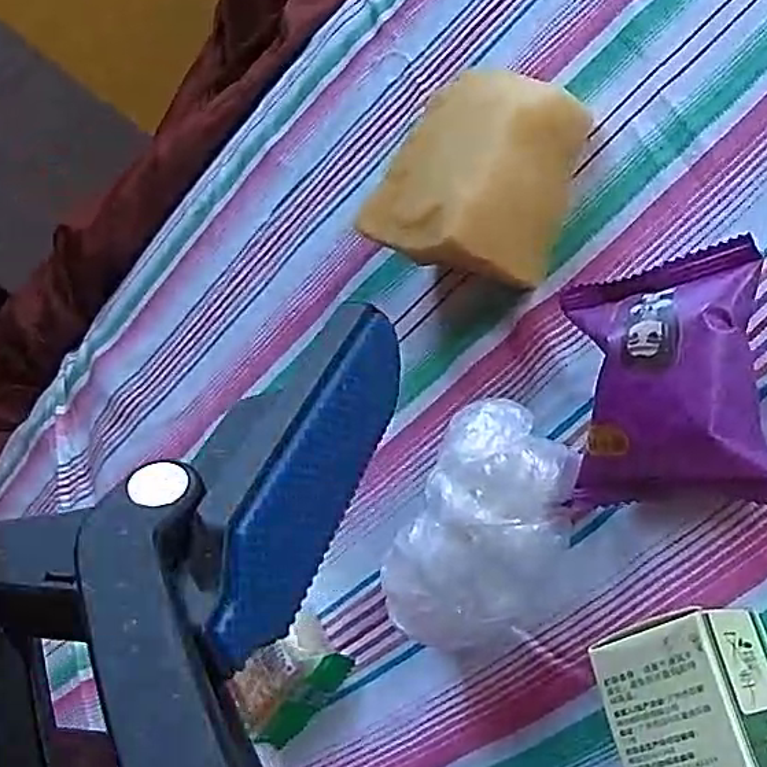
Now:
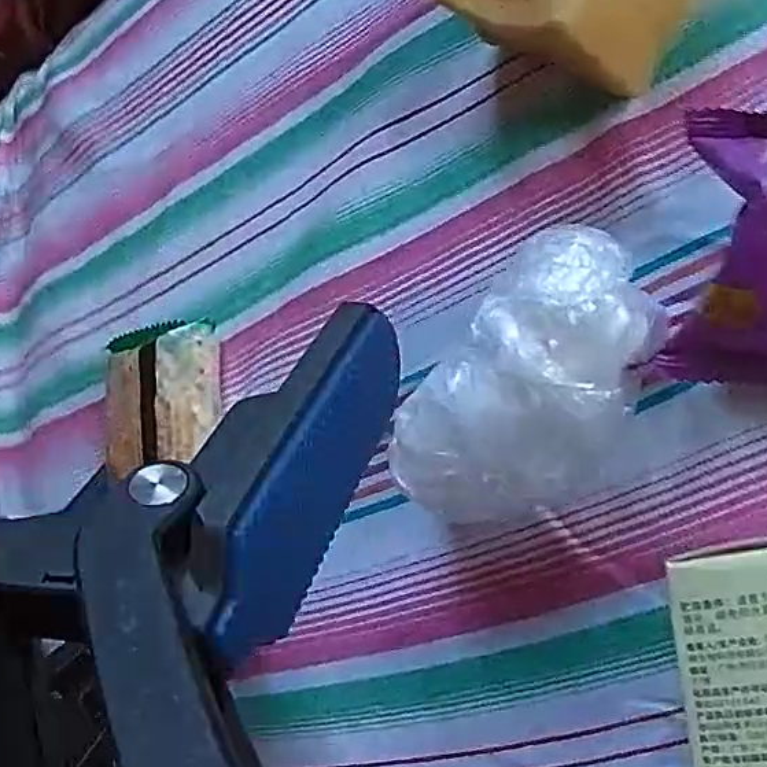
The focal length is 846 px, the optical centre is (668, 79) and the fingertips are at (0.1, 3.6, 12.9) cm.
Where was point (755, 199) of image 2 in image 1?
[609, 352]
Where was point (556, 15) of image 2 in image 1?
[447, 233]
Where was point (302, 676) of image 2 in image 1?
out of view
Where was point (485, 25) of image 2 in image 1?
[409, 252]
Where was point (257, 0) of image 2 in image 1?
[246, 261]
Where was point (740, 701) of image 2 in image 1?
[660, 753]
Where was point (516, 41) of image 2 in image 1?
[440, 260]
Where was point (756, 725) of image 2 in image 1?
out of view
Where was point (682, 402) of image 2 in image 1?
[609, 526]
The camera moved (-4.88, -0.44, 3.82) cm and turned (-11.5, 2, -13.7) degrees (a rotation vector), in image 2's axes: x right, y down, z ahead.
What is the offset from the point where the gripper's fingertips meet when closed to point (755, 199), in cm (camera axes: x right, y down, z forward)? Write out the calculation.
Match in image 1: (609, 352)
Lens distortion: small
With the camera's turn undone = (609, 352) rotated by (11.5, -2, 13.7) degrees = (541, 152)
Parallax in x = 541 - 755 = -214 px
Pixels from centre = 541 - 668 = -127 px
Depth = (focal length * move right - pixels from centre * move ahead) / parallax = (846 * (-4.88) - (-127) * 3.82) / (-214) = (-4128.48 - (-485.14)) / (-214) = -3643.34 / (-214) = 17.0 cm
Right of the camera = (x - centre x) * depth / focal length = (755 - 668) * 17.0 / 846 = 1.7 cm
Down from the camera = (y - centre y) * depth / focal length = (199 - 79) * 17.0 / 846 = 2.4 cm
From the fingertips = (right, down, depth) - fingertips = (1.7, 2.4, 17.0) - (0.1, 3.6, 12.9) = (1.6, -1.2, 4.1) cm
Between the fingers? no
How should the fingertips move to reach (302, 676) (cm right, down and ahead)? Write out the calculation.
Match in image 1: out of view, so can't triangulate
Depth ~ 17.8 cm
Right of the camera ~ -10.4 cm
Down from the camera ~ 16.9 cm
From the fingertips = (right, down, depth) - fingertips = (-10.4, 16.9, 17.8) - (0.1, 3.6, 12.9) = (-10.5, 13.3, 4.9) cm
Between the fingers? no
